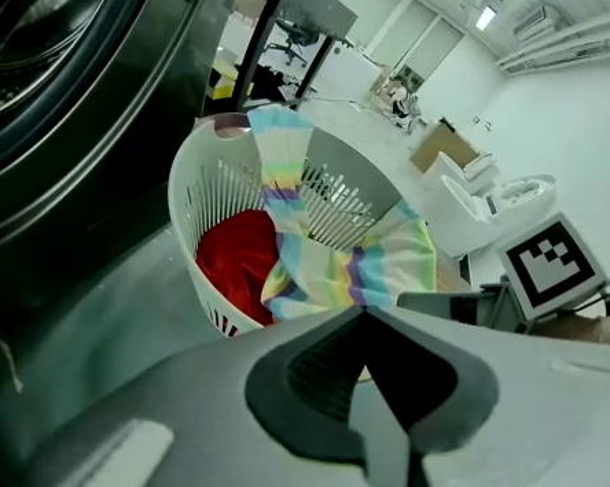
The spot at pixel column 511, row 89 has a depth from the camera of 1.73 m.
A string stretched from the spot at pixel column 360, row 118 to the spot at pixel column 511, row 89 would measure 3.06 m.
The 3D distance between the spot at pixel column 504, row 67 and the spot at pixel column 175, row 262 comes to 5.43 m.
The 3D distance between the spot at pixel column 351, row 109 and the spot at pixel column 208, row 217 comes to 2.41 m.
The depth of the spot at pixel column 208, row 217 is 0.33 m.
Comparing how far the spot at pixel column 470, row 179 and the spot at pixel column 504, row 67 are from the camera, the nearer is the spot at pixel column 470, row 179.
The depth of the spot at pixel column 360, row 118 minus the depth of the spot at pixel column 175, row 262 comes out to 1.62 m.
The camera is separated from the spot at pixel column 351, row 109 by 2.07 m.
